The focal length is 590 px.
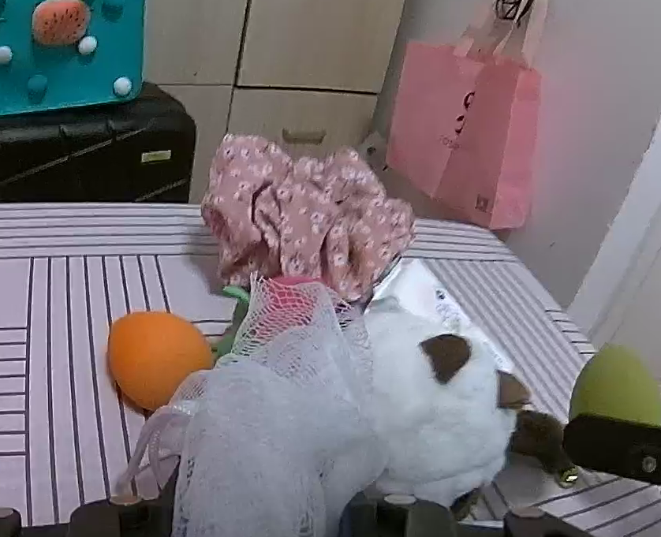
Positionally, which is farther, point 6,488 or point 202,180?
point 202,180

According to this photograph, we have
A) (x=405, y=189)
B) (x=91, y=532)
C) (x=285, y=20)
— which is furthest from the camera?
(x=405, y=189)

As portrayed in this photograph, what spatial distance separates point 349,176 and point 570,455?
17.6 centimetres

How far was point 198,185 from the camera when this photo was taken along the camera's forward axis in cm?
119.2

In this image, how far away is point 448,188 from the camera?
0.987 metres

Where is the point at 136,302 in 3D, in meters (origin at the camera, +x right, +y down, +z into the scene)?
(-0.098, 0.016, 0.288)

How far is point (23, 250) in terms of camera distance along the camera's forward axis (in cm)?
29.8

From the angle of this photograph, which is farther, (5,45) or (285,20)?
(285,20)

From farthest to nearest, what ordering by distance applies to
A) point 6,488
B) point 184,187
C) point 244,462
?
point 184,187 → point 6,488 → point 244,462

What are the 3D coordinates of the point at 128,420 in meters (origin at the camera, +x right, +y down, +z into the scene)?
(-0.082, 0.062, 0.225)

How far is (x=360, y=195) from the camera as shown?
0.300 m

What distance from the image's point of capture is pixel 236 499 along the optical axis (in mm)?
106

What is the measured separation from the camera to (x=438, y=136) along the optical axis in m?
1.004

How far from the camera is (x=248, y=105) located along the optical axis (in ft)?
3.740

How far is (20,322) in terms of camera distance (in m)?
0.253

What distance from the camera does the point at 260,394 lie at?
0.407ft

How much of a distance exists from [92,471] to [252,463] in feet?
0.396

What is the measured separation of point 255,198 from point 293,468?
182 mm

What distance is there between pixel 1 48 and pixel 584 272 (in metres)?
0.885

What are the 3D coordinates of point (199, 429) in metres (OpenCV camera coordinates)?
(-0.026, 0.033, 0.115)

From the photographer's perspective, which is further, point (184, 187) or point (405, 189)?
point (405, 189)

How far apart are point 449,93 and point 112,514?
0.980 meters

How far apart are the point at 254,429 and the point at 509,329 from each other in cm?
27.9
